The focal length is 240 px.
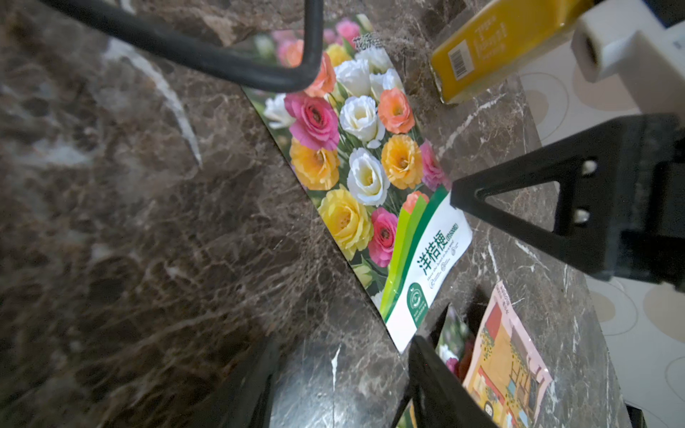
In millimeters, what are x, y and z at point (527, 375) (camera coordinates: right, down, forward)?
(158, 128, 202)

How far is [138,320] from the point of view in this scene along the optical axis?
0.08 metres

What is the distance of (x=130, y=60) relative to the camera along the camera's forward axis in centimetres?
9.0

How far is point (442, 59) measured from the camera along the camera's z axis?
0.20 metres

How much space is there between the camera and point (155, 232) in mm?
85

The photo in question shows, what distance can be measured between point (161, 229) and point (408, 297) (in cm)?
12.8

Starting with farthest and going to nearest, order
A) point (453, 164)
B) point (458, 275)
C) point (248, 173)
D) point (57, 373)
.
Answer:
point (453, 164), point (458, 275), point (248, 173), point (57, 373)

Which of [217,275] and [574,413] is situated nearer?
[217,275]

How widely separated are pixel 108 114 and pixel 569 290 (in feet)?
1.50

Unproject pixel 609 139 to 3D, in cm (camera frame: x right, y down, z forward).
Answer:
(12.0, -3.1, 10.6)

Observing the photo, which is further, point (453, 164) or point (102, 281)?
point (453, 164)

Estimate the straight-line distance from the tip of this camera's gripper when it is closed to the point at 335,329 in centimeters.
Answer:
2.3

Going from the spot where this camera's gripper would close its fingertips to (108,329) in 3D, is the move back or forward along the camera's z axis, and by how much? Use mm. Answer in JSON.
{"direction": "back", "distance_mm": 20}

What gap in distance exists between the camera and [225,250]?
97 mm

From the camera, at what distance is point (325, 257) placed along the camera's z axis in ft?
0.40

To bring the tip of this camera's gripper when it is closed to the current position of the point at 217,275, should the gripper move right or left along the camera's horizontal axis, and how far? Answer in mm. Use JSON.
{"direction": "left", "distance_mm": 48}

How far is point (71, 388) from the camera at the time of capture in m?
0.07

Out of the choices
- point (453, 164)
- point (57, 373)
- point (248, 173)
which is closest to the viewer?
point (57, 373)

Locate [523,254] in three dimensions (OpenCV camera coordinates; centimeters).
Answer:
(19.1, 4.0, 25.0)

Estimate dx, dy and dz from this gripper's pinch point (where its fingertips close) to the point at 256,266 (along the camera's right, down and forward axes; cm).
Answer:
(-3.6, -2.9, 0.7)

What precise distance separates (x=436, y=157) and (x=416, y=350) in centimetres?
14.0

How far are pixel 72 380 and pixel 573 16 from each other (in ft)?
0.91

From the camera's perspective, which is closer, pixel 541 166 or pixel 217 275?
pixel 217 275

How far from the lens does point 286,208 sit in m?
0.12

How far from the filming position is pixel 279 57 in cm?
12.6

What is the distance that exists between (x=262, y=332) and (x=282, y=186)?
0.200 feet

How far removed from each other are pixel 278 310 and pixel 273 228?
0.03 metres
